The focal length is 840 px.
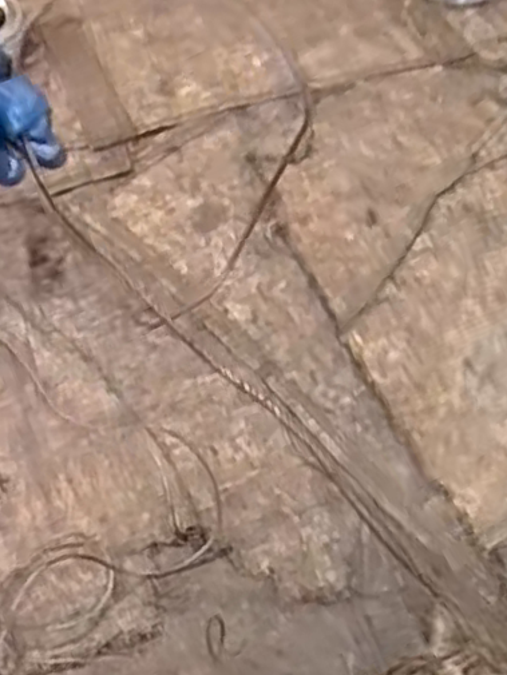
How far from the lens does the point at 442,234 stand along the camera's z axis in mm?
1131

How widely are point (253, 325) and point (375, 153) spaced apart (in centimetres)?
33.0

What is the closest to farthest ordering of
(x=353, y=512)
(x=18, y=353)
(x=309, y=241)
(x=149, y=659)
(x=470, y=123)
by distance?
(x=149, y=659)
(x=353, y=512)
(x=18, y=353)
(x=309, y=241)
(x=470, y=123)

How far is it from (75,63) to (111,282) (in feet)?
1.349

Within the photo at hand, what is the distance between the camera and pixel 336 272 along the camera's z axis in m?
1.093

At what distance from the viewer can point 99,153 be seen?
1182 millimetres

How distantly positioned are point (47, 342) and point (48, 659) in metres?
0.379

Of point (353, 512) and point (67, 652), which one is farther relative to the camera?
point (353, 512)

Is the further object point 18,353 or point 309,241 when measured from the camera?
point 309,241

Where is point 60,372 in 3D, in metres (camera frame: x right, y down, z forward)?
(-0.228, 0.042, 0.986)

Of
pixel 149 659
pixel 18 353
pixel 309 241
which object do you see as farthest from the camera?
pixel 309 241

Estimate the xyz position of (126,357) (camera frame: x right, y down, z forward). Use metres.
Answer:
(-0.153, 0.025, 1.006)

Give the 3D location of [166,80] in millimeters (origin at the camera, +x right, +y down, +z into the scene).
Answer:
(-129, -377, 1267)

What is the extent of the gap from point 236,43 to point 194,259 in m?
0.430

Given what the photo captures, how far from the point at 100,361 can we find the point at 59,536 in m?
0.224

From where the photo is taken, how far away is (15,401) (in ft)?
3.160

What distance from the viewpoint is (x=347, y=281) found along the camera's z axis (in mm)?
1088

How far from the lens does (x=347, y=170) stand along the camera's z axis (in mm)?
1187

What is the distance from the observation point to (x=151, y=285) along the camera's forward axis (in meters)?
1.081

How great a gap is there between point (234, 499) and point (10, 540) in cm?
24.4

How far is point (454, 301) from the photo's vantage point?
1.080 metres

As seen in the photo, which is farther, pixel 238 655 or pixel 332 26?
pixel 332 26

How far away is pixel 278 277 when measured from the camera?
3.588ft
